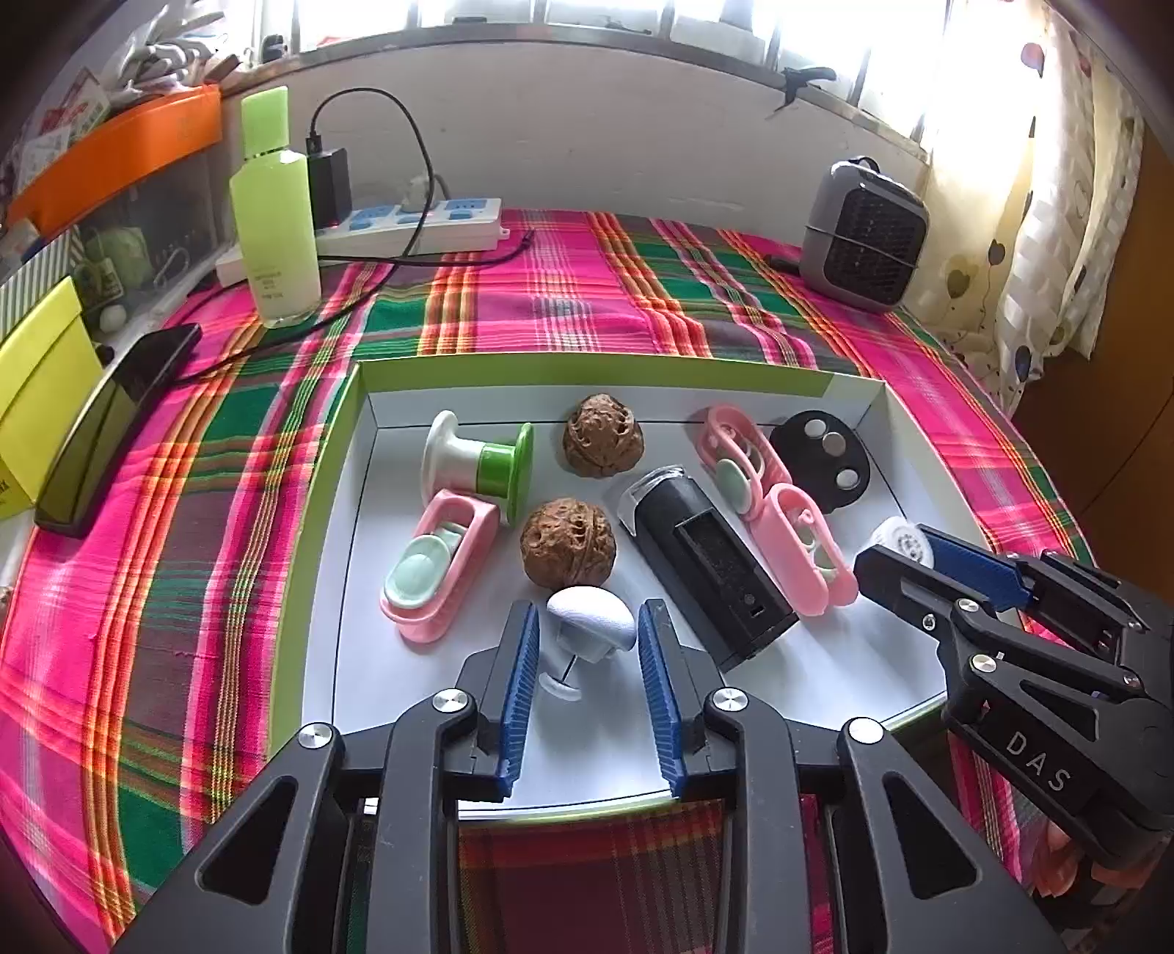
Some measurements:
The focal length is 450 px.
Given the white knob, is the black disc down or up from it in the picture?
up
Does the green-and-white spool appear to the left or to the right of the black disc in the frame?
left
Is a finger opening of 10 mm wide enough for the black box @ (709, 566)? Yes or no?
no
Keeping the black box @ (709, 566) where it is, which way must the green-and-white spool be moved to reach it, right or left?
right
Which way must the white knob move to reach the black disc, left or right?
right
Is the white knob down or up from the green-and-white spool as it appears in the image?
down
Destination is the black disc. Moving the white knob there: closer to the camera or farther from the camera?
farther
